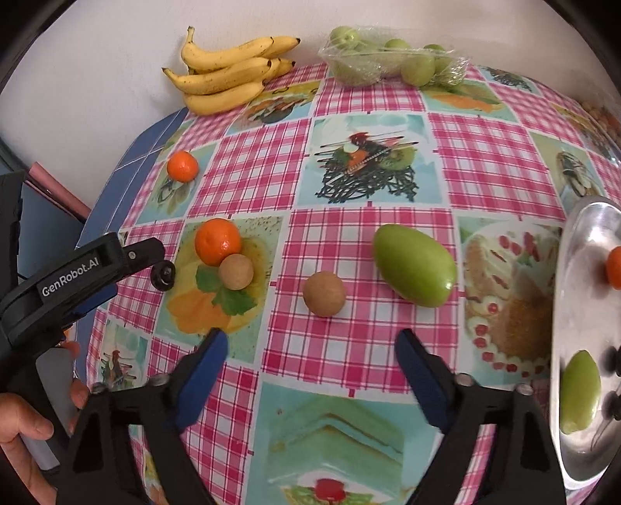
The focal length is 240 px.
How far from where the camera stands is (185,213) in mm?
231

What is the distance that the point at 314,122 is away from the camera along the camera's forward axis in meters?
0.222

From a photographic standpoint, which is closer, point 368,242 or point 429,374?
point 429,374

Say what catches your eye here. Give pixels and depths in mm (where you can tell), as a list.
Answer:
- silver bowl (571, 295)
- round brown fruit (324, 294): 133 mm
- orange (217, 242): 162 mm
- green mango (413, 265): 112 mm

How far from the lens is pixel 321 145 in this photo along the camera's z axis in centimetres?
20.5

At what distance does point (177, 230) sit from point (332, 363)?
202 millimetres

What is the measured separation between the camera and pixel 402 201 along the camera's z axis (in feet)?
0.524

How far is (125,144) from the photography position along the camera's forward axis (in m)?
0.500

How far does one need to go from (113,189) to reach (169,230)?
0.341 metres

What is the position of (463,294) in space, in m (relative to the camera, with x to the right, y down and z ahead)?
(0.096, 0.017, 0.126)

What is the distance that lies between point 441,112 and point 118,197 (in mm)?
537

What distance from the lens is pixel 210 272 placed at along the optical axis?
0.624 feet

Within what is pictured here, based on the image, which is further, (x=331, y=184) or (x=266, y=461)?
(x=331, y=184)

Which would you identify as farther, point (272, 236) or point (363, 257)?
point (272, 236)

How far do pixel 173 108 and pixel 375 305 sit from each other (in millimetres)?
615

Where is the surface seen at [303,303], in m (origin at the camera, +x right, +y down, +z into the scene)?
(-0.004, 0.024, 0.156)

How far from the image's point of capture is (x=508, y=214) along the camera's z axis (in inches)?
5.10

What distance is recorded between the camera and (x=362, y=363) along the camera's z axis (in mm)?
130
